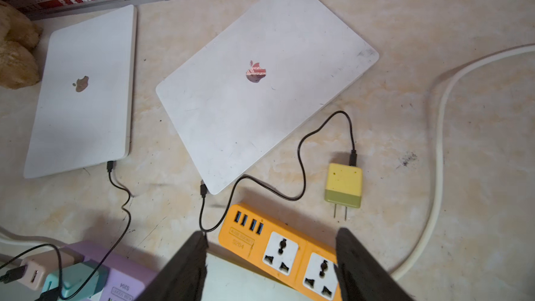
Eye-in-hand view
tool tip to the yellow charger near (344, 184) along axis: 131 mm
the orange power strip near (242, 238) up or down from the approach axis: down
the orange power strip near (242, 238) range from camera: 248 mm
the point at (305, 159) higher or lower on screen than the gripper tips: higher
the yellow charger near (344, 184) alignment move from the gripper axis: right: 91 mm, down: 74 mm
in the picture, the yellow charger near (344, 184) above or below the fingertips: above
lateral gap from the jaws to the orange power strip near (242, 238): left: 32 mm
